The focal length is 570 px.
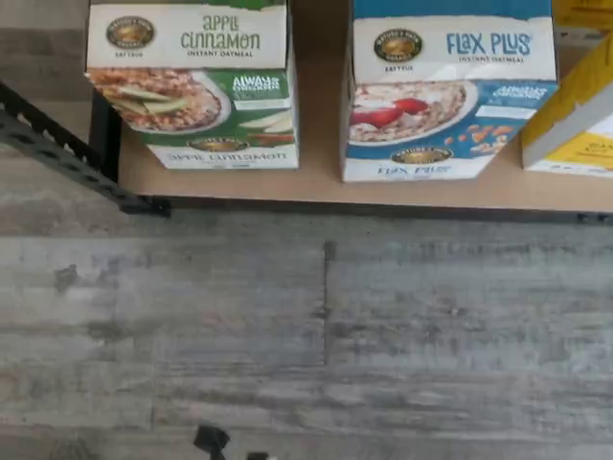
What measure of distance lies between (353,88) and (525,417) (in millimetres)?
411

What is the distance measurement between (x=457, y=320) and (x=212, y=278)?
26.4 cm

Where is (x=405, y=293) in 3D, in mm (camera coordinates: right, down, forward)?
(97, 56, 612)

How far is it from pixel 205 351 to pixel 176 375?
38 mm

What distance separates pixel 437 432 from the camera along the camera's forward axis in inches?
23.40

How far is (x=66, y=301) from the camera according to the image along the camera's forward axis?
0.62 metres

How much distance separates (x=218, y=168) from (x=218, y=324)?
0.570 feet

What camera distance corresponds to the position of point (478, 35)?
35.2 cm

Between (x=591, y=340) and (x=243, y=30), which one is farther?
(x=591, y=340)

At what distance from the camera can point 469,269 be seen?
0.61 meters

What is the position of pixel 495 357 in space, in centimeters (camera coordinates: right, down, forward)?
(18.8, 12.2, 60.2)

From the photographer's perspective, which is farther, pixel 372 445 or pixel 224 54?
pixel 372 445

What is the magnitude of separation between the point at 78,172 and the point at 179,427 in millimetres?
295

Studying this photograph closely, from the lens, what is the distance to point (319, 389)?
0.60 metres

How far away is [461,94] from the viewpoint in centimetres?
36.9

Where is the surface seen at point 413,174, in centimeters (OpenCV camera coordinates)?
(8.9, -5.9, 51.8)

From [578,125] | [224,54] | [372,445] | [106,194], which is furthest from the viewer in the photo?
[372,445]

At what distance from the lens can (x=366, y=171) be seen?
503 millimetres

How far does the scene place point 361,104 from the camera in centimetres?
37.1

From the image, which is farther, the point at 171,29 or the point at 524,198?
the point at 524,198

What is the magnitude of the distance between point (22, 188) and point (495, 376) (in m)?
0.55

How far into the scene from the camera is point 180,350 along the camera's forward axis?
612 millimetres

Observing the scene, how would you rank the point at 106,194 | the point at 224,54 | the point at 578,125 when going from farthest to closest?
the point at 106,194 > the point at 578,125 > the point at 224,54
